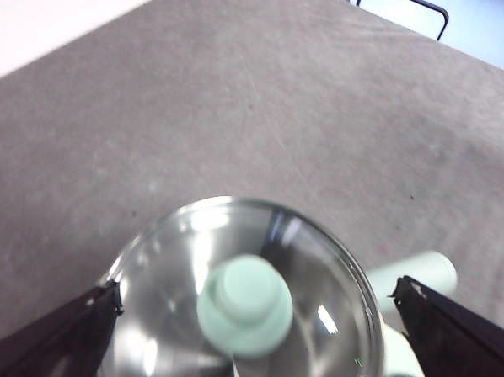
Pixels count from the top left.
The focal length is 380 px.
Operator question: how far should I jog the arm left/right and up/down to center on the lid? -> Move 1.1 centimeters left and 4.1 centimeters down to align with the lid.
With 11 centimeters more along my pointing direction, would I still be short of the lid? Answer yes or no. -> no
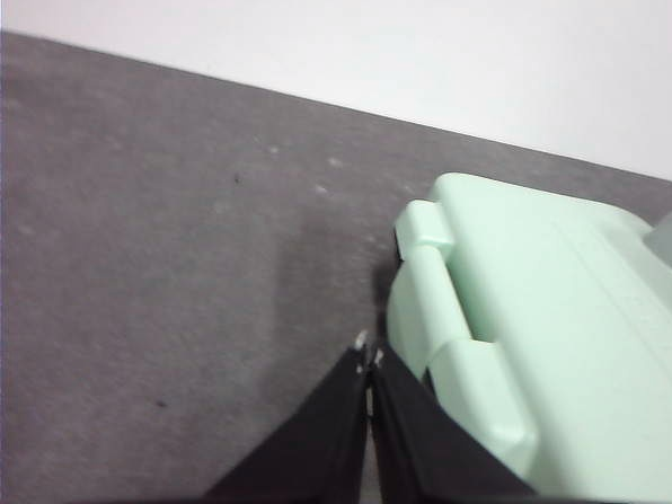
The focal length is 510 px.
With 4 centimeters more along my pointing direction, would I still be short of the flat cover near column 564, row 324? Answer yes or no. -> yes
